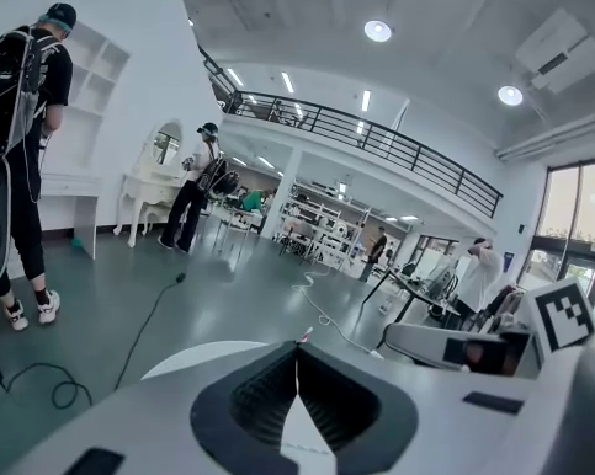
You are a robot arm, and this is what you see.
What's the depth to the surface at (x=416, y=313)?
approx. 3.60m
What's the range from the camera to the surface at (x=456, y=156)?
approx. 4.03m
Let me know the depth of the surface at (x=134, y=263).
approx. 1.49m
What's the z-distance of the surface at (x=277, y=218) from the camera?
approx. 4.66m
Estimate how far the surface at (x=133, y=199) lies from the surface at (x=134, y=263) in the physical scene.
approx. 0.95m
